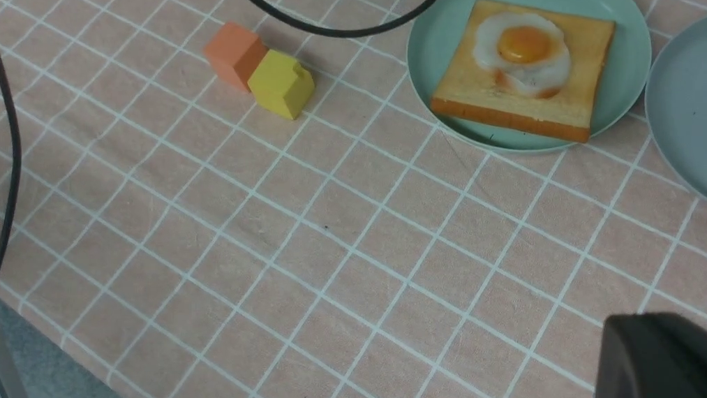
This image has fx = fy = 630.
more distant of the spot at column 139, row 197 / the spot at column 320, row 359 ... spot at column 139, row 197
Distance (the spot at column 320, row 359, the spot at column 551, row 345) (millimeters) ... 155
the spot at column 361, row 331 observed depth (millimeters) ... 437
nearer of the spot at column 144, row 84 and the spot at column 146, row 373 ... spot at column 146, row 373
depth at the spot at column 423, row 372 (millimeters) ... 418
